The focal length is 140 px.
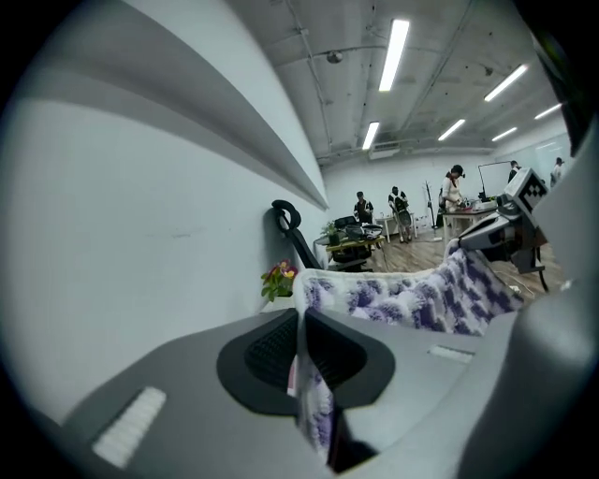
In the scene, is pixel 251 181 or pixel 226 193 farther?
pixel 251 181

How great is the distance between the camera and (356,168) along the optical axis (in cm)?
439.8

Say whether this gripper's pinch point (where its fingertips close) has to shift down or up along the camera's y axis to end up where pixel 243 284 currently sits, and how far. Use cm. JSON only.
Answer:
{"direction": "down", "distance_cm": 10.5}

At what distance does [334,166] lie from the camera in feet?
15.104

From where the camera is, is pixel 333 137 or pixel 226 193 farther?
pixel 333 137

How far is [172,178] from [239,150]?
1.307ft

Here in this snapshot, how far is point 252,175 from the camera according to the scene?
645mm

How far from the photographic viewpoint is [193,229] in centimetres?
31.4

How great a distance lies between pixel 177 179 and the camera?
0.278 metres

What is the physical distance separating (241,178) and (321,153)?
4318 millimetres

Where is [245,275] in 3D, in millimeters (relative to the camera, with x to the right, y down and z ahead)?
(-188, 131, 477)

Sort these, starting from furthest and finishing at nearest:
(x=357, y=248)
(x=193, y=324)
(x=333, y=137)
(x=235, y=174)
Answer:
(x=333, y=137) → (x=357, y=248) → (x=235, y=174) → (x=193, y=324)

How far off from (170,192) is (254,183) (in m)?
0.434

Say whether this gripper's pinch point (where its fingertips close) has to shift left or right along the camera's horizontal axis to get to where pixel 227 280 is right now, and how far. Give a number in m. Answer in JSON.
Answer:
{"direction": "left", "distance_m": 0.223}

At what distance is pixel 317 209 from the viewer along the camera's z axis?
2.785 m

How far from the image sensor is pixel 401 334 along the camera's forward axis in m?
0.053

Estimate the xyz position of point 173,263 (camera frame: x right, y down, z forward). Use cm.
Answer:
(-27.4, 5.4, 24.8)

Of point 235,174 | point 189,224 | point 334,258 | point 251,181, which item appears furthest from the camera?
point 334,258

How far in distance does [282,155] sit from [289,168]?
246mm

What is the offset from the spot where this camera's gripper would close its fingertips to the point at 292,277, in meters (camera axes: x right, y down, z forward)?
(-0.024, 0.049, 0.258)

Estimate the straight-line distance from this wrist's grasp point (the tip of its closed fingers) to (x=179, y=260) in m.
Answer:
0.318

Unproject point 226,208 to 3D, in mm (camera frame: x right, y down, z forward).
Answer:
(-247, -106, 446)

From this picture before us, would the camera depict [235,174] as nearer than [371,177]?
Yes

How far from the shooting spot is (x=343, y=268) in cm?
107.3

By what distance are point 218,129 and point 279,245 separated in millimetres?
631

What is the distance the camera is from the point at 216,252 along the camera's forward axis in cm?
37.7

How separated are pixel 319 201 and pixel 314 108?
193.2 centimetres
